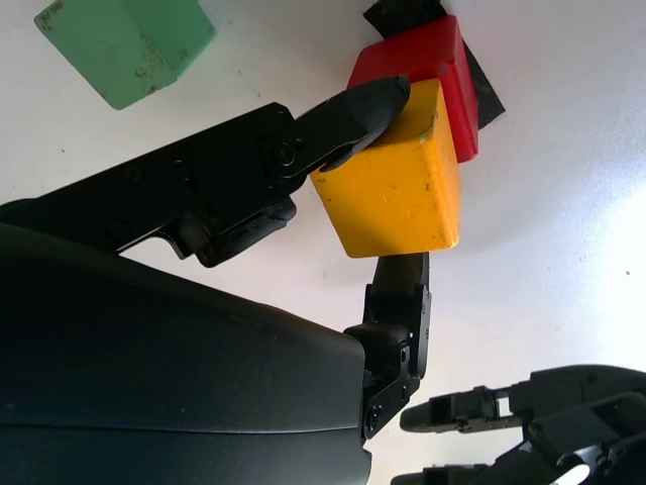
Can you tell me which is farther away, the surface at (285,304) or the surface at (180,82)?
The surface at (285,304)
So how far away from us is the surface at (425,124) in this picture? Answer in centimeters.
Approx. 12.0 cm
How far from the surface at (482,373) is the surface at (180,82)? Answer in centimeters.
Approx. 41.5 cm
Give me the range from the camera to the surface at (479,445). Answer in centimeters.
Approx. 63.1 cm
Depth to the surface at (129,62), please. Answer in centimeters.
Approx. 17.4 cm
